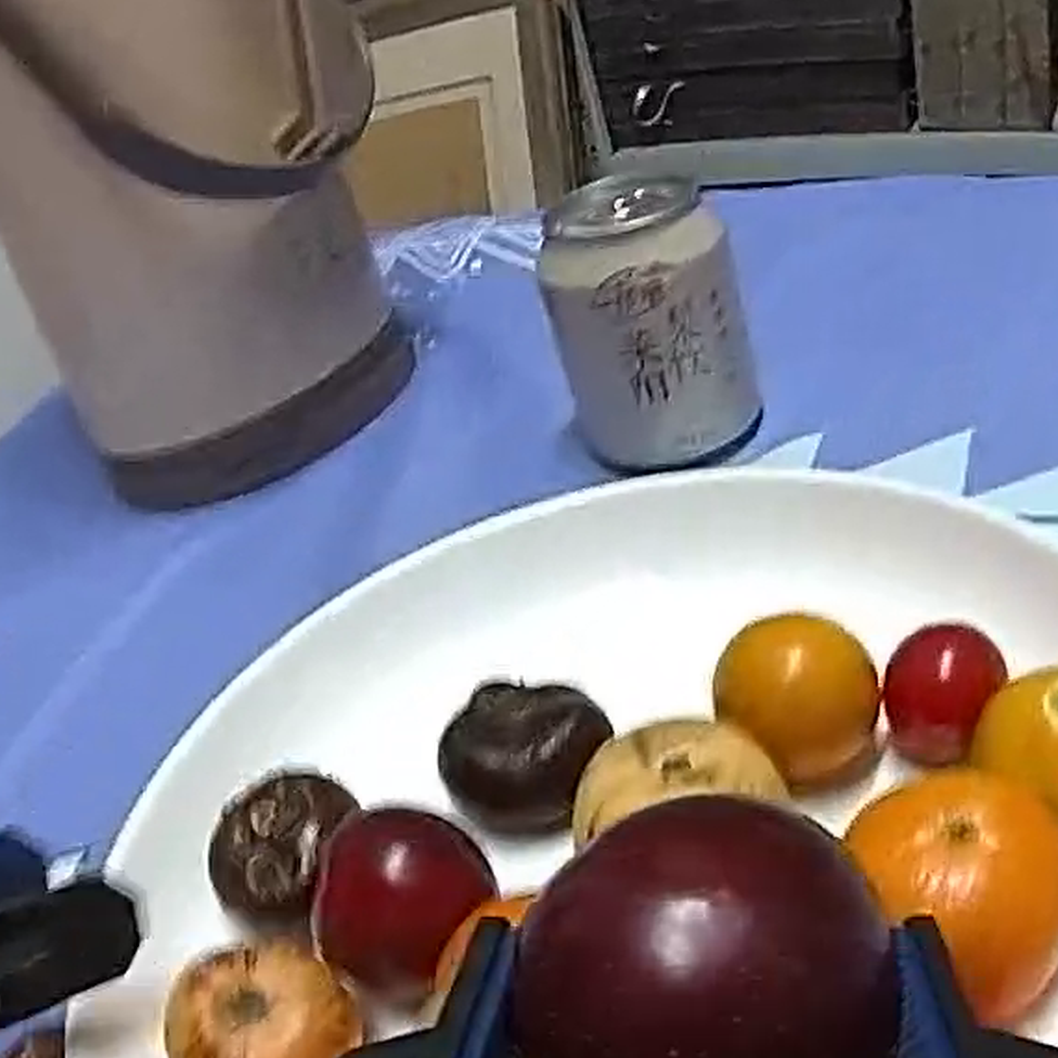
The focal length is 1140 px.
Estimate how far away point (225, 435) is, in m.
0.434
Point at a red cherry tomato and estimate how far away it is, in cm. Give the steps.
Pixel: (951, 665)
Opposite edges: (901, 753), (972, 627)
Apparent size = sqrt((972 - 901)^2 + (753 - 627)^2) = 145 px
Actual size ≈ 3.2 cm
Distance = focal length * actual size / apparent size = 1140 * 3.2 / 145 = 25.2 cm
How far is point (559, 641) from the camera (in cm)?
31.0
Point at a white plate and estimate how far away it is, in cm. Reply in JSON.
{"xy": [620, 591], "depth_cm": 31.3}
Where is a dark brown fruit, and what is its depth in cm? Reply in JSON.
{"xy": [270, 841], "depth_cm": 24.5}
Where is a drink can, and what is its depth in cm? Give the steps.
Pixel: (641, 281)
Opposite edges: (555, 345), (739, 299)
Apparent size = sqrt((739 - 555)^2 + (345 - 299)^2) = 190 px
Actual size ≈ 6.2 cm
Distance = focal length * actual size / apparent size = 1140 * 6.2 / 190 = 37.2 cm
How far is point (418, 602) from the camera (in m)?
0.308
